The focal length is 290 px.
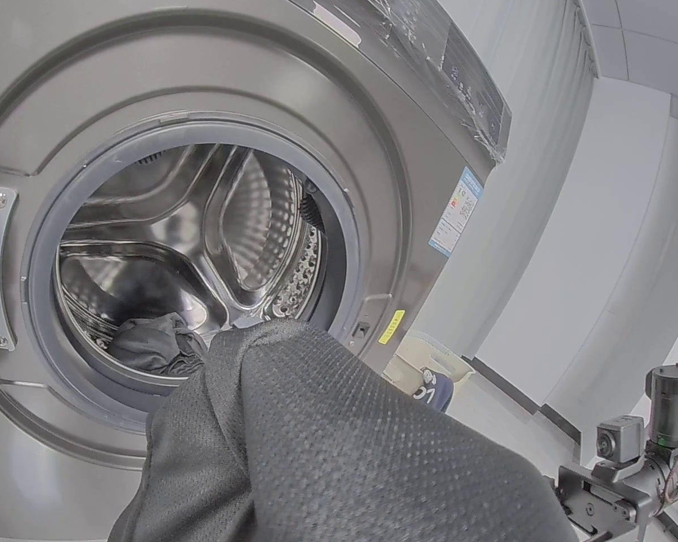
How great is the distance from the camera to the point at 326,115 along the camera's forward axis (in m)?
0.24

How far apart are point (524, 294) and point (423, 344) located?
5.201 ft

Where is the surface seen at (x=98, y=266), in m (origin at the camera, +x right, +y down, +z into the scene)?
(-0.403, -0.021, 0.397)

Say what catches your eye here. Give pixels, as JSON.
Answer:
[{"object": "cloth", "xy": [367, 492]}]

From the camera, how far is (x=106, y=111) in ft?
0.47

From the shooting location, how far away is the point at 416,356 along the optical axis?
1065 millimetres

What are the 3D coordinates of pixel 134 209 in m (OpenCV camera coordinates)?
(-0.317, -0.108, 0.395)

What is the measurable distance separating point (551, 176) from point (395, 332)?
2209 millimetres

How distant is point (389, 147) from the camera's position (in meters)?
0.28

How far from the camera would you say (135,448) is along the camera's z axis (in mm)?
242

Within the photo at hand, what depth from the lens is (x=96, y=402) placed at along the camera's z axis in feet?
0.65

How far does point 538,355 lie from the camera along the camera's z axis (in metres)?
1.99

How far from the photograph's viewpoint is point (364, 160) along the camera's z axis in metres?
0.28

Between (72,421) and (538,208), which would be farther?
(538,208)

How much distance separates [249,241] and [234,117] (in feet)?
1.28

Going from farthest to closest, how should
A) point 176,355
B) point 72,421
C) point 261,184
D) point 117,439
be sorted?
point 261,184 → point 176,355 → point 117,439 → point 72,421

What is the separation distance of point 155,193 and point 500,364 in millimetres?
2544
